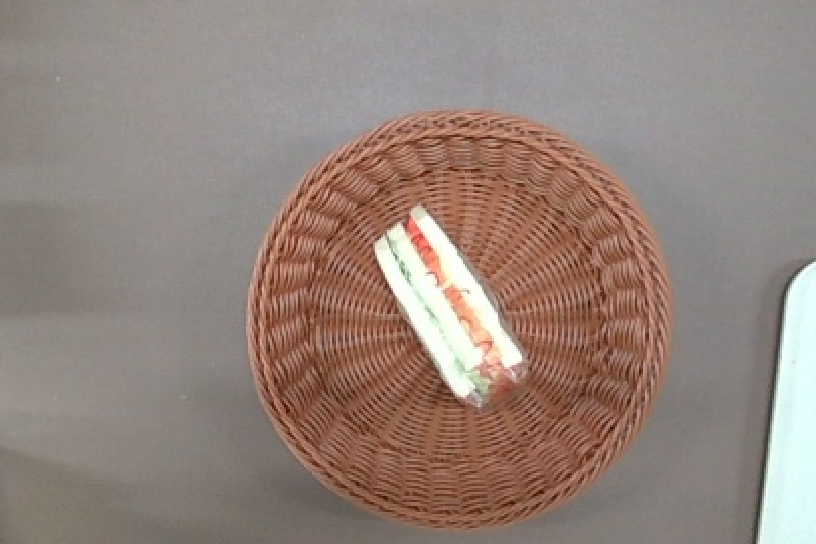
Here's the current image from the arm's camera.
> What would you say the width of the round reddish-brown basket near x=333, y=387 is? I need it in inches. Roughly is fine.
Around 11 in, I'd say.
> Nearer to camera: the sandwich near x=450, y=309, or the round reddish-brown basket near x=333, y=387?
That would be the sandwich.
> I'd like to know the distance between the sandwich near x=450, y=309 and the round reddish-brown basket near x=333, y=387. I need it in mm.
Looks like 139 mm.
